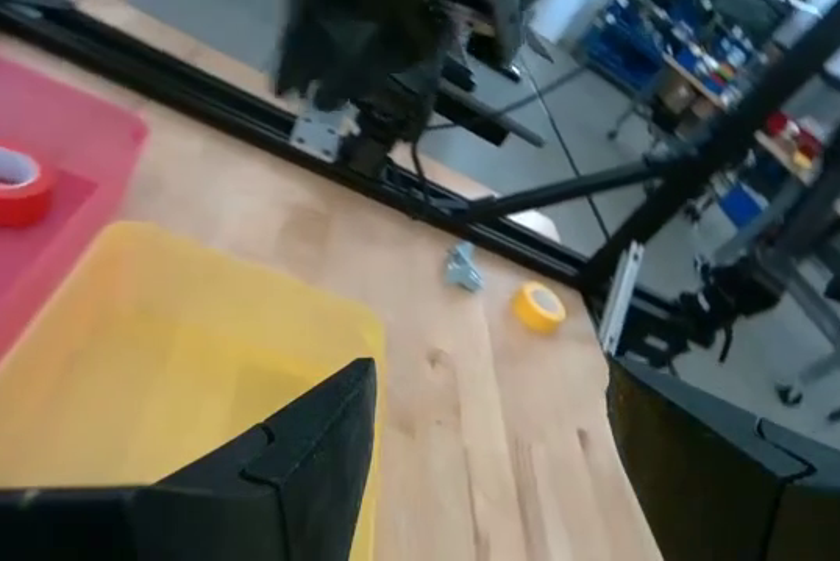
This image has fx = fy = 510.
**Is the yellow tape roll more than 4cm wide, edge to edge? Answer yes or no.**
Yes

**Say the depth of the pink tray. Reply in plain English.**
Looking through the camera, the pink tray is about 31.6cm away.

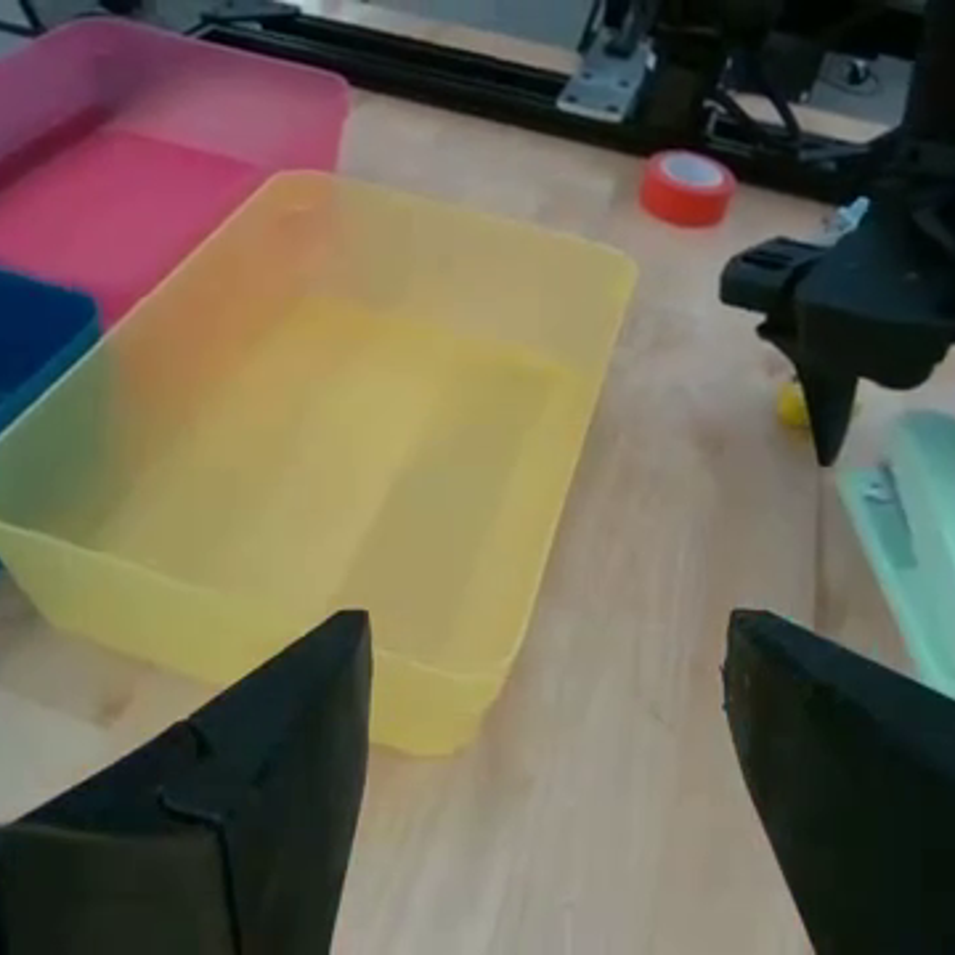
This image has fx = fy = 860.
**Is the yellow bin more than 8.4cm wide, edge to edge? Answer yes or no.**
Yes

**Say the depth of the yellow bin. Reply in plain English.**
Looking through the camera, the yellow bin is about 37.9cm away.

